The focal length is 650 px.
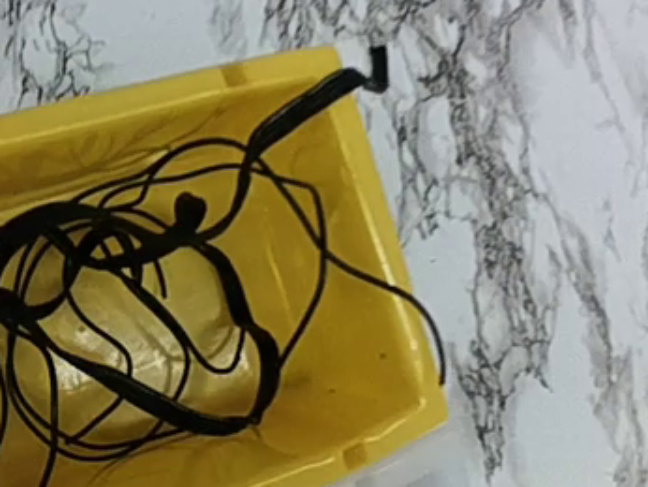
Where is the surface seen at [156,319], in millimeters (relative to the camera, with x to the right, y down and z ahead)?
(-61, 28, 230)

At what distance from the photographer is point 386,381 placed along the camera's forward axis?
0.194 meters

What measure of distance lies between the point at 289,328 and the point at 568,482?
0.197 m

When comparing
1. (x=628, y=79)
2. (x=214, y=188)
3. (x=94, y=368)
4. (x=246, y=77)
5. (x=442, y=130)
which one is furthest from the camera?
(x=628, y=79)

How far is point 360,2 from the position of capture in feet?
0.949

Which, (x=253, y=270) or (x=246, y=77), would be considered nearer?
(x=246, y=77)

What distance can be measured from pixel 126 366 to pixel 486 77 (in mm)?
222

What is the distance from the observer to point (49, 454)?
204mm

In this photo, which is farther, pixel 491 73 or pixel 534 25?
pixel 534 25

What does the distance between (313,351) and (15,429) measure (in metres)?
0.108

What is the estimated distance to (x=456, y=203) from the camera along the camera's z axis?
0.981 ft

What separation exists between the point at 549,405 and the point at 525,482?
0.041 metres

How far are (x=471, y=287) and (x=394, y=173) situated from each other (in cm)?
6.5

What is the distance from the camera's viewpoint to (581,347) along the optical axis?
32.8 centimetres

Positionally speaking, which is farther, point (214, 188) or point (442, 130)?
point (442, 130)

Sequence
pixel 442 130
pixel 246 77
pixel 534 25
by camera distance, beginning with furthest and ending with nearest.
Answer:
pixel 534 25
pixel 442 130
pixel 246 77

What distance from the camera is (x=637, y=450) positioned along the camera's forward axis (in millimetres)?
346

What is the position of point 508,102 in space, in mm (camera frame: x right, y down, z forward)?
(97, -72, 322)

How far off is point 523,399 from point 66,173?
0.778ft

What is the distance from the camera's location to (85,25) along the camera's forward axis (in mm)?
232

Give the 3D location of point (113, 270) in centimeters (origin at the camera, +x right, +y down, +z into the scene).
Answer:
(-7.3, 1.0, 21.6)

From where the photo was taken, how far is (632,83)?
37.6 centimetres

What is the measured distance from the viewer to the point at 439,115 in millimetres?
301
